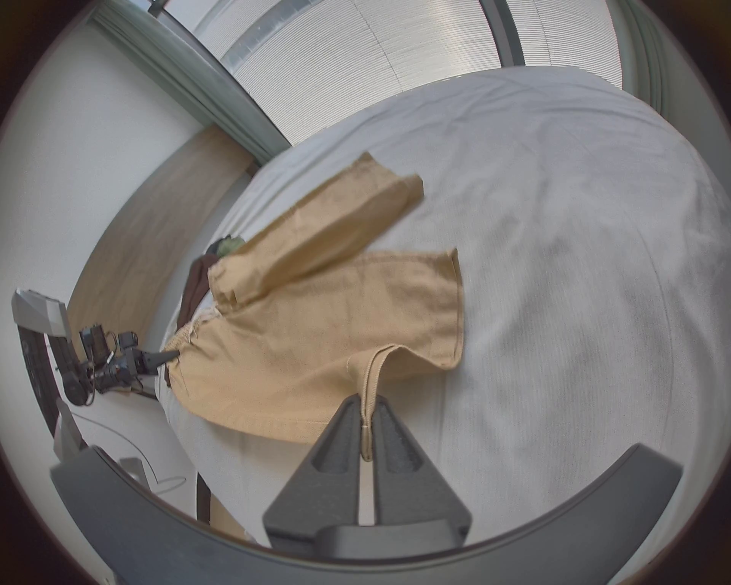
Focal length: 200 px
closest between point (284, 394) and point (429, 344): point (429, 344)
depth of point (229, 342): 27.9 centimeters
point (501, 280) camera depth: 15.3 centimeters
